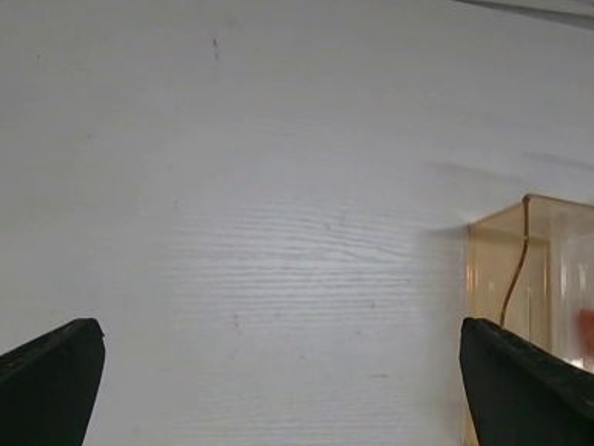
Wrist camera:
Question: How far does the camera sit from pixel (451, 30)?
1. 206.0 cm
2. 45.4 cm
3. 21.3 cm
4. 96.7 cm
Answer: 2.

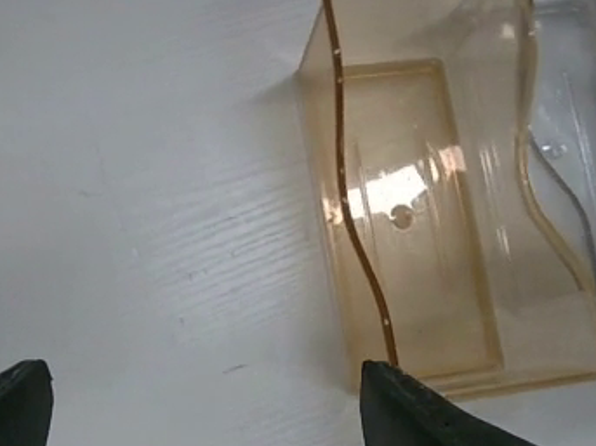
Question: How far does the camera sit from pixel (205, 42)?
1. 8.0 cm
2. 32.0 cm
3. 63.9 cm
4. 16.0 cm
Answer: 2.

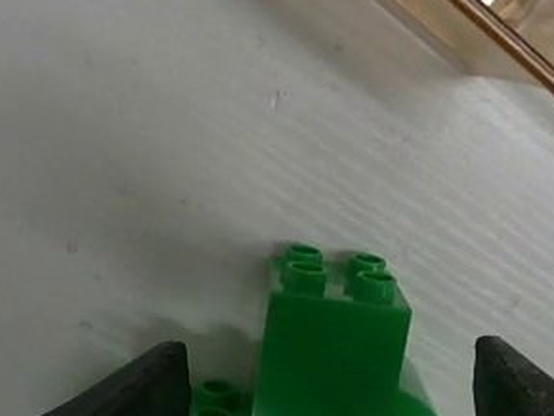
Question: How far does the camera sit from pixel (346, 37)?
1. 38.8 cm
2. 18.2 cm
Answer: 2.

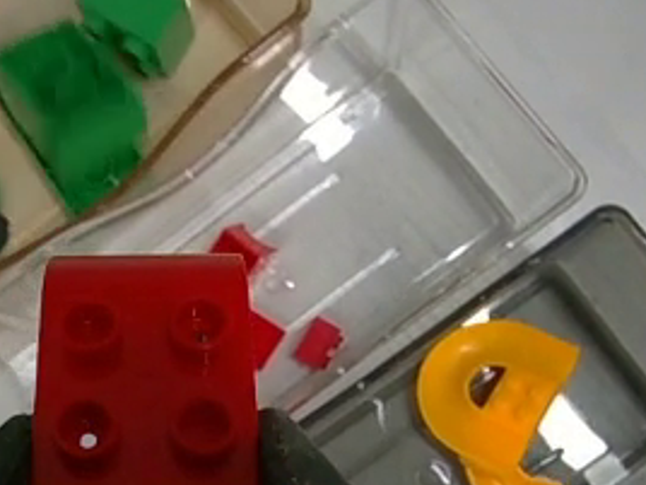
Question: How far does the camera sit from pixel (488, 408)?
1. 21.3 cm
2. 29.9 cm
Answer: 2.

